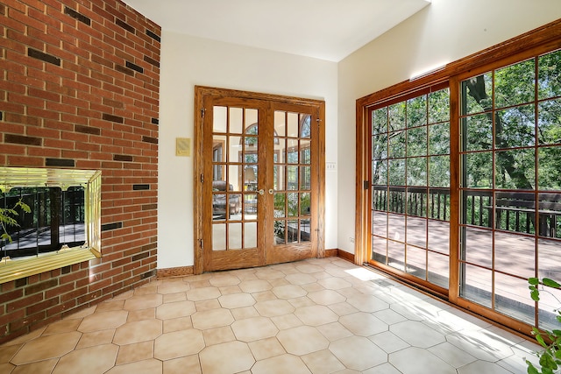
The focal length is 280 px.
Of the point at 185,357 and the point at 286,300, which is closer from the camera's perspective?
the point at 185,357

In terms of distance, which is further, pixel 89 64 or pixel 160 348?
pixel 89 64

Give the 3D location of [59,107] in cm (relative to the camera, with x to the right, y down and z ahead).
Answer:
(-178, -64, 222)

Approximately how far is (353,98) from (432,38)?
1.18 m

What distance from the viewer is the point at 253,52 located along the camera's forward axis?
3.53 meters

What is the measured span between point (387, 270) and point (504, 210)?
55.2 inches

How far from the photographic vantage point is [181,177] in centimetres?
321

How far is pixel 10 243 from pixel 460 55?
3882mm

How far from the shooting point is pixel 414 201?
334 cm

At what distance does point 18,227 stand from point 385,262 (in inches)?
143

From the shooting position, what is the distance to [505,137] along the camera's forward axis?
226 centimetres

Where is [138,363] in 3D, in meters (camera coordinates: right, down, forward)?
(-0.87, 1.08, 1.68)

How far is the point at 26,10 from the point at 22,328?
230 centimetres

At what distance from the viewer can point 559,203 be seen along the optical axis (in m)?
1.98

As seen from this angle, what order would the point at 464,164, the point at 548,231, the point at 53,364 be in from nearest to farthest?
the point at 53,364 → the point at 548,231 → the point at 464,164

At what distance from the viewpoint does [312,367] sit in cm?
166

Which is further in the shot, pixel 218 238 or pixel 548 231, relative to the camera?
pixel 218 238

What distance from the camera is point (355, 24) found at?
3.05 metres

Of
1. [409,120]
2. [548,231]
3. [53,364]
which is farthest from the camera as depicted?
[409,120]

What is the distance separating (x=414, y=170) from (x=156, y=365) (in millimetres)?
2979

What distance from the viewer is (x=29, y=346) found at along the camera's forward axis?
73.5 inches

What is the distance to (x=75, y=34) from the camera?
2.30 meters

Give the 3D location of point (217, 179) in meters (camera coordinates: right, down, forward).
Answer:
(-0.76, -0.10, 3.36)
